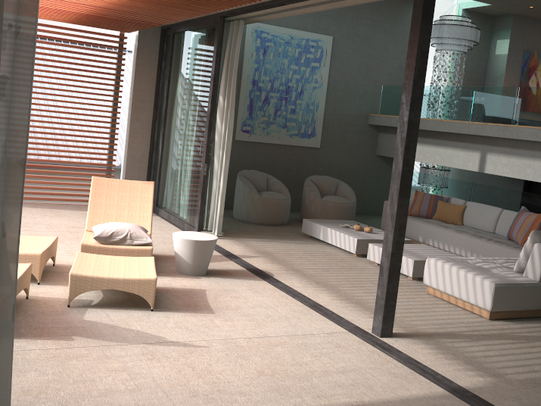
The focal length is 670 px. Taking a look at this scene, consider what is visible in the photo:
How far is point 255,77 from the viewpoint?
11.6 meters

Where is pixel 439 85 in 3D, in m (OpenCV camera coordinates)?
(3.47, -2.41, 13.60)

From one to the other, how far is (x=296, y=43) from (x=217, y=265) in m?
5.66

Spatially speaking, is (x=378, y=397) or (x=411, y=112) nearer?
(x=378, y=397)

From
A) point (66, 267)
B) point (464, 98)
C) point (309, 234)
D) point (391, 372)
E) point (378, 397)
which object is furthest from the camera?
point (464, 98)

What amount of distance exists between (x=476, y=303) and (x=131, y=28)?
6.30 m

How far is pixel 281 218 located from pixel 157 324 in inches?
215

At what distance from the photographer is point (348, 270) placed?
792cm

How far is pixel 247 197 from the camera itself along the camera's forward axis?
10493mm

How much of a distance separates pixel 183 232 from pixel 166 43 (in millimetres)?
4650

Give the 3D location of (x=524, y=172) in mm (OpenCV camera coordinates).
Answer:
(3714, -450, 9752)

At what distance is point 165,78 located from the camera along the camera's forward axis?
10.7 m

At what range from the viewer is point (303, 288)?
6.85 m

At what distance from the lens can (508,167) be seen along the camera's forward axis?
1003 centimetres

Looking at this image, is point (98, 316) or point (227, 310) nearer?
point (98, 316)

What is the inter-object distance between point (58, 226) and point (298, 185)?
4916mm

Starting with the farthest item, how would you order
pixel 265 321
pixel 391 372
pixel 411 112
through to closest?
pixel 265 321 → pixel 411 112 → pixel 391 372

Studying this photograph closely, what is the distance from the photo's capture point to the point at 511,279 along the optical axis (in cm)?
656

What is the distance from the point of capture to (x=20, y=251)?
592cm

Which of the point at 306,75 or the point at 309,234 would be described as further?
the point at 306,75

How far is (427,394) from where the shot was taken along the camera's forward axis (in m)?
4.49

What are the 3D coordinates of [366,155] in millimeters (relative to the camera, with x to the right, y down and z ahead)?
(1860, -918, 12912)

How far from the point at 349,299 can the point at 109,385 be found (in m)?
3.09
